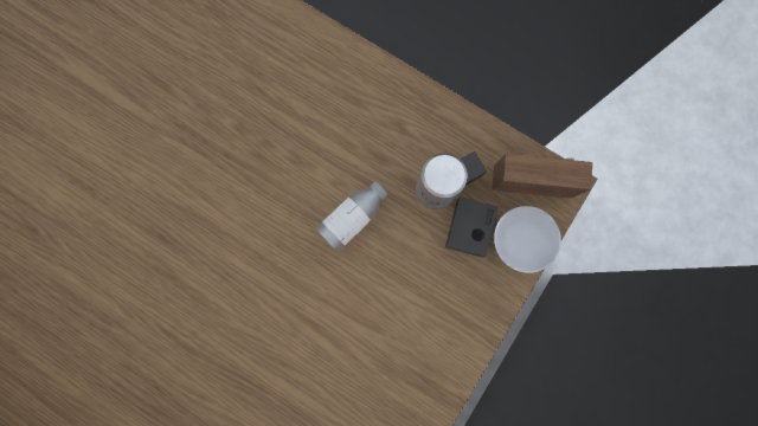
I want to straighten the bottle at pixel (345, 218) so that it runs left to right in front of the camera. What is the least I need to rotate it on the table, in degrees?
approx. 44 deg
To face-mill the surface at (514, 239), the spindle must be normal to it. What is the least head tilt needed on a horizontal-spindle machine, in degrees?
approx. 90 deg
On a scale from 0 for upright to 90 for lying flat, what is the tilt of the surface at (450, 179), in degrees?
approx. 90 deg
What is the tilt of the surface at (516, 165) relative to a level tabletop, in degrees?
approx. 0 deg
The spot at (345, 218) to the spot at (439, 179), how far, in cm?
approx. 16.4 centimeters
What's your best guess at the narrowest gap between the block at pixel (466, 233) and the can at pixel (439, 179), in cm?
approx. 0.7 centimeters
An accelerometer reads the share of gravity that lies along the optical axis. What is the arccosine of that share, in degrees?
approx. 8 deg
